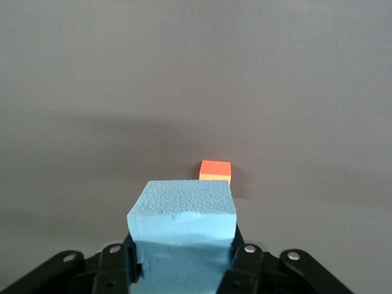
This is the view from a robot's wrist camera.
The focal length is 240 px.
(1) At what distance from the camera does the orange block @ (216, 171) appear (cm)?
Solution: about 47 cm
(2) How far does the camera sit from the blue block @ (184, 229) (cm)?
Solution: about 13 cm
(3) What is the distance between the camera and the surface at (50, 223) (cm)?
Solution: about 62 cm
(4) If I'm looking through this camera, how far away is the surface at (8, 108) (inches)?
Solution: about 20 in
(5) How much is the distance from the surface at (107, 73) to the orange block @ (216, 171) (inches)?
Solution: about 11 in
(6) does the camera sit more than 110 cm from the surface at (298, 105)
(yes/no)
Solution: no
